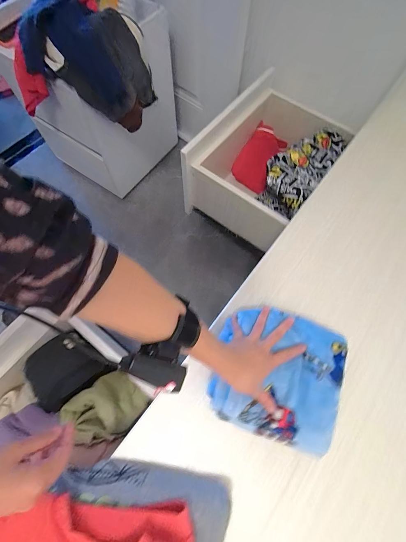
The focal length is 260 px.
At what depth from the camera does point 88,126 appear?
835 millimetres

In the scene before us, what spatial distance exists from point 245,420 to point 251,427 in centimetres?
1.6

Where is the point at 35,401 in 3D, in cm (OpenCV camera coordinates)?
(-37.7, 29.4, 58.2)

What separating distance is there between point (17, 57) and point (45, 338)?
0.730 meters

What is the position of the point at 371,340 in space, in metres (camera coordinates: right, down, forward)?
(0.338, 0.140, 0.520)

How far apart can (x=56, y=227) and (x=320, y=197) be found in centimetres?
59.8

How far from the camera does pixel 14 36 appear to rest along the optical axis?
65.6cm

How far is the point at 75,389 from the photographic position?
0.618 meters

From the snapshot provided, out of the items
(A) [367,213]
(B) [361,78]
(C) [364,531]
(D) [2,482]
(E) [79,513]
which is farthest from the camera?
(B) [361,78]

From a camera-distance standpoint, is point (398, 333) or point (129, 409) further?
point (129, 409)

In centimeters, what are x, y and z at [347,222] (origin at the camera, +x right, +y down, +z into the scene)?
(32.9, -11.0, 59.0)

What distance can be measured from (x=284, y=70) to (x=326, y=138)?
25.6cm

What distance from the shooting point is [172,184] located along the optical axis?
116.3 centimetres

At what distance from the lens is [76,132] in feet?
2.842

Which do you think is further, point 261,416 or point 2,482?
point 261,416

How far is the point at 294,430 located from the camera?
38.8 cm

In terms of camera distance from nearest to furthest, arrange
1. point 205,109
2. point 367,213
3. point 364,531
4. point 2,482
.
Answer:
point 2,482 < point 364,531 < point 367,213 < point 205,109

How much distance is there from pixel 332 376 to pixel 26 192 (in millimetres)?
458

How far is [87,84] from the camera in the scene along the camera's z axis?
0.652m

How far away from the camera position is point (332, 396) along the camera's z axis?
15.92 inches

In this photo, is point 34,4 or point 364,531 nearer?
point 364,531

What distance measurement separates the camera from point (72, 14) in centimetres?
62.8

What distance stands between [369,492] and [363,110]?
108.5cm
